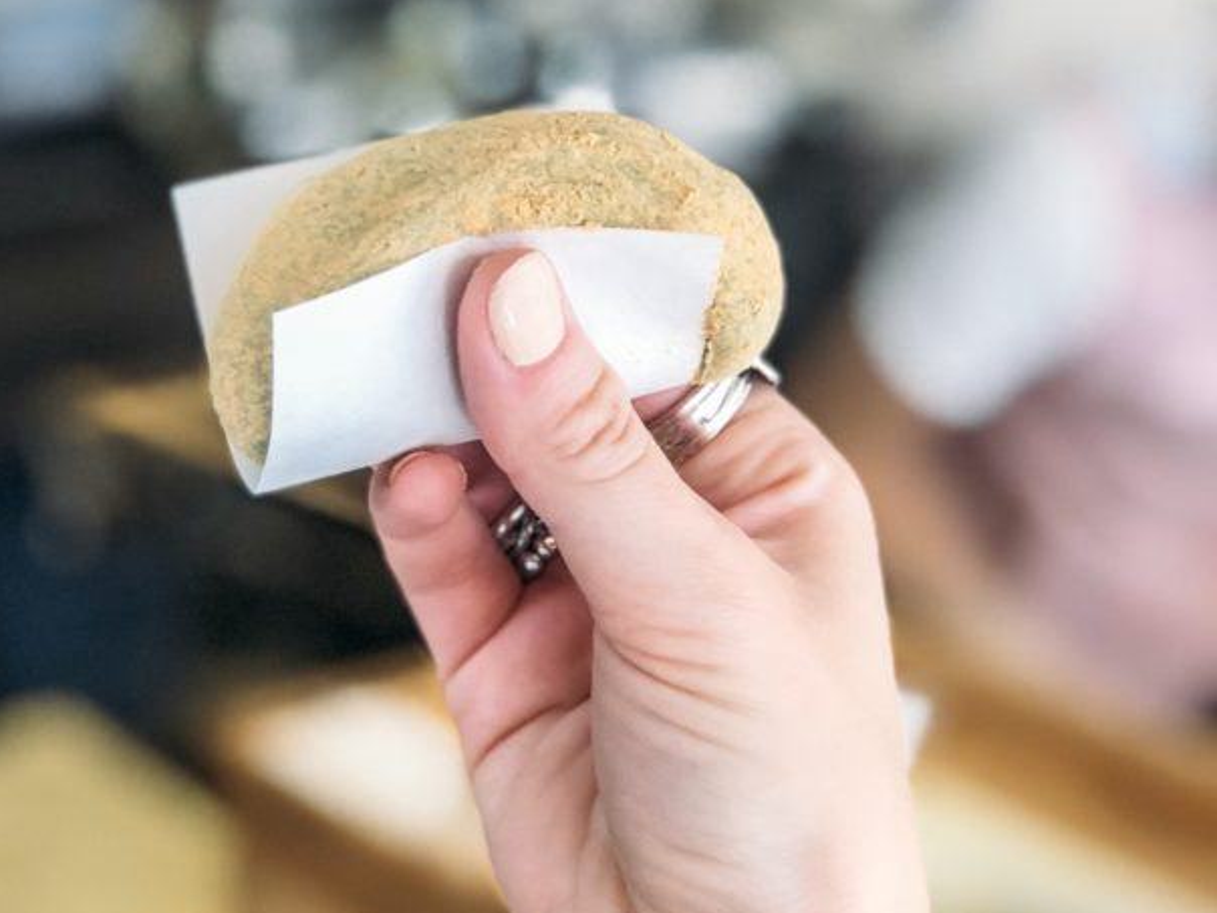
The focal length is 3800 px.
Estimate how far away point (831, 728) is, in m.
0.535
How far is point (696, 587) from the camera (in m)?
0.520
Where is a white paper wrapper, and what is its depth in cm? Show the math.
Position in the image: (408, 323)
Opposite edges: (208, 335), (708, 307)
Span in the image = √((708 − 208)² + (335 − 307)²) = 501 px
Physical span ≈ 6.6 cm
Distance = focal length × physical span / span in the image = 3800 × 6.6 / 501 = 50.1 cm
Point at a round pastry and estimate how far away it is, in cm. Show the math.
Position in the image: (490, 202)
Opposite edges: (238, 277), (750, 194)
Span in the image = √((750 − 238)² + (277 − 194)²) = 519 px
Physical span ≈ 6.9 cm
Distance = focal length × physical span / span in the image = 3800 × 6.9 / 519 = 50.5 cm
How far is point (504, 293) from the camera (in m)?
0.490
